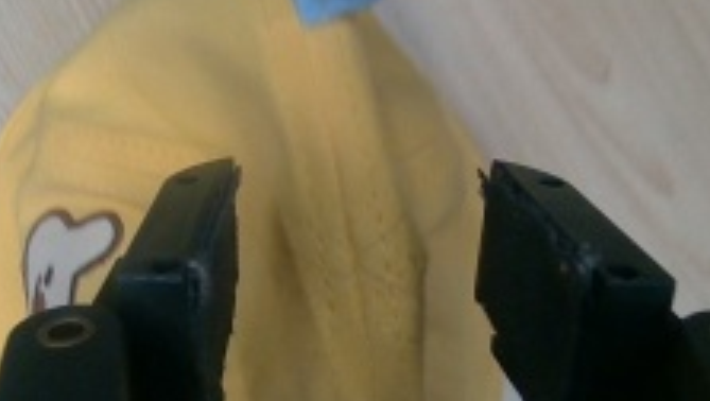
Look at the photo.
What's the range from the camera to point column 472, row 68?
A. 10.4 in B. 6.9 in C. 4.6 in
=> A
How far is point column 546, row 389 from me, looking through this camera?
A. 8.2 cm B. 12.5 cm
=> A
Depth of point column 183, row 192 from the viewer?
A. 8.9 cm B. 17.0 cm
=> A
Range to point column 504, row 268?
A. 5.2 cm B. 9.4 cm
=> B
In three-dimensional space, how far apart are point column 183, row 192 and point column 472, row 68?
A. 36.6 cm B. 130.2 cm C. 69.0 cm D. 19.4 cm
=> D
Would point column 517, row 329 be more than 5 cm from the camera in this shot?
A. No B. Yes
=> B
